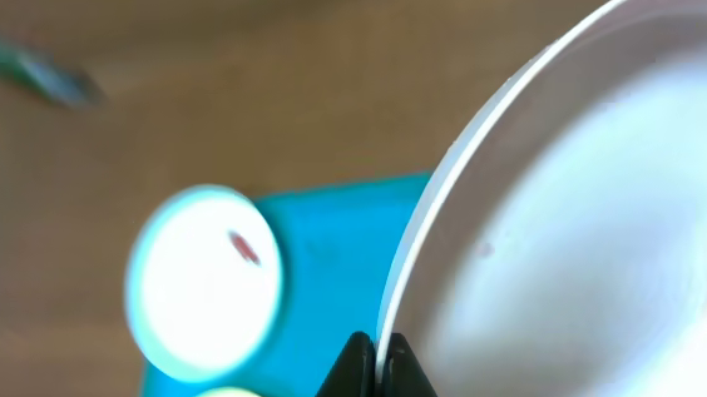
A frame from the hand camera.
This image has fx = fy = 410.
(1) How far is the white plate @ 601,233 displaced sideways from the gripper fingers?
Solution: 6.1 centimetres right.
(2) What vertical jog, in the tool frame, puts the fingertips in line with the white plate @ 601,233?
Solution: 1.8 centimetres up.
